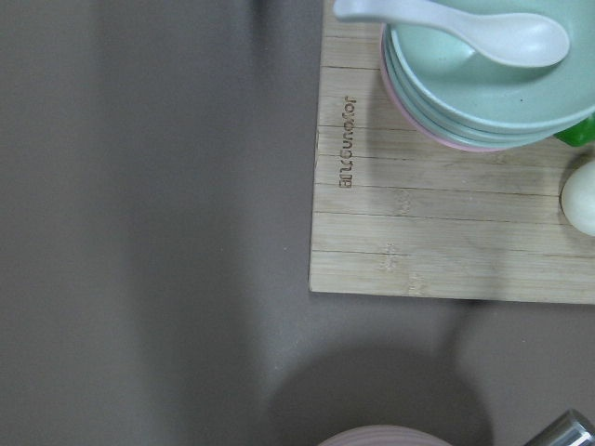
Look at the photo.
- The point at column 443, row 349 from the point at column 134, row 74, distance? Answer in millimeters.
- 342 mm or so.
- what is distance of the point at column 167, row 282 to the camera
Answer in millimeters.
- 358 mm or so.
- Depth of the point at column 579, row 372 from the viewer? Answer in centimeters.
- 36.5 cm or so.
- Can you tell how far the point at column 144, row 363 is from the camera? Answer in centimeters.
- It's about 36.2 cm away.
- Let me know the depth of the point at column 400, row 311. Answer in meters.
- Approximately 0.361 m.
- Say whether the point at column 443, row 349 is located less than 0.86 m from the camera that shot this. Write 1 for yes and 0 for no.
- 1
